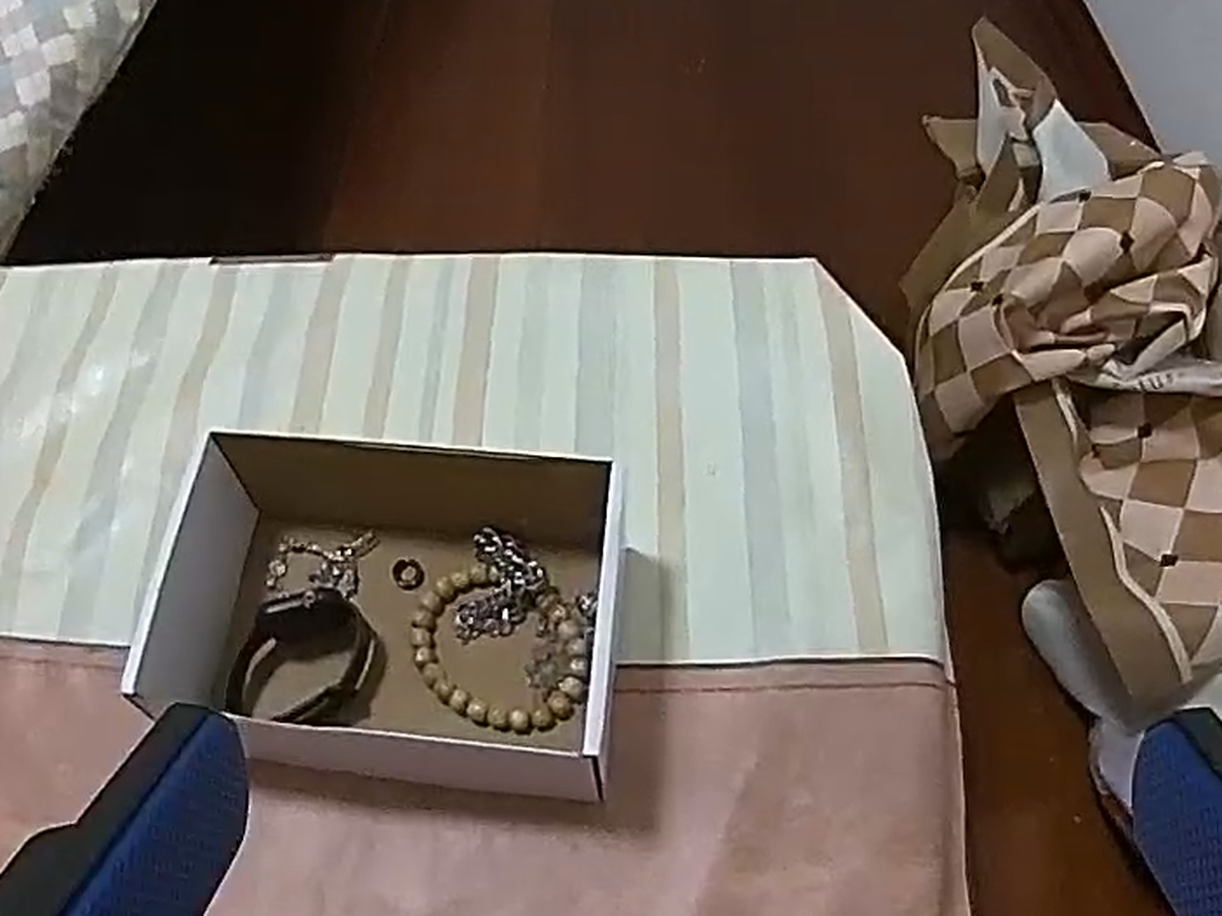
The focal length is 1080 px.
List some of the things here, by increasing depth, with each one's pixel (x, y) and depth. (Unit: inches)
- black wristband: [308, 621]; 16.7 in
- white cardboard box: [239, 492]; 17.6 in

